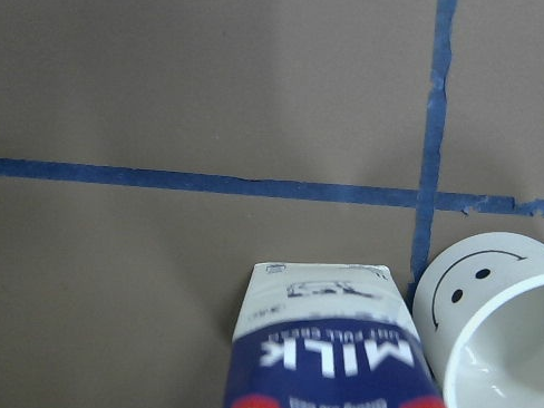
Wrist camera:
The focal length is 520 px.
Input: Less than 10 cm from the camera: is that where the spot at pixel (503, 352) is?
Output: no
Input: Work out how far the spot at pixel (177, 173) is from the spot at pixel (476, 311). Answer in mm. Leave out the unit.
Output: 164
